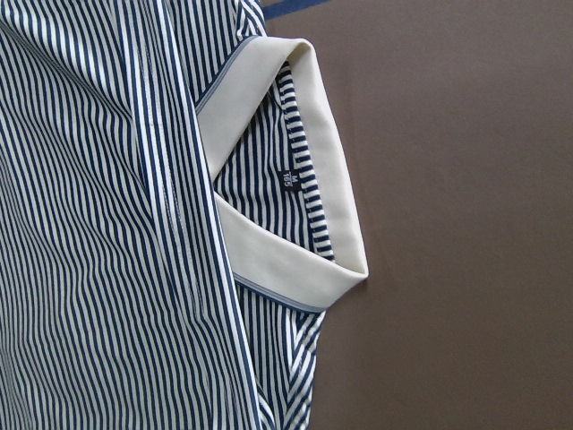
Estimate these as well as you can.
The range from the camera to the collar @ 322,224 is 0.268 metres.
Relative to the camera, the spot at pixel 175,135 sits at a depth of 0.291 metres.
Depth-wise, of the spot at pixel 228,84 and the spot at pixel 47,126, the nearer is the spot at pixel 228,84.
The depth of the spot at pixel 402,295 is 0.263 metres.
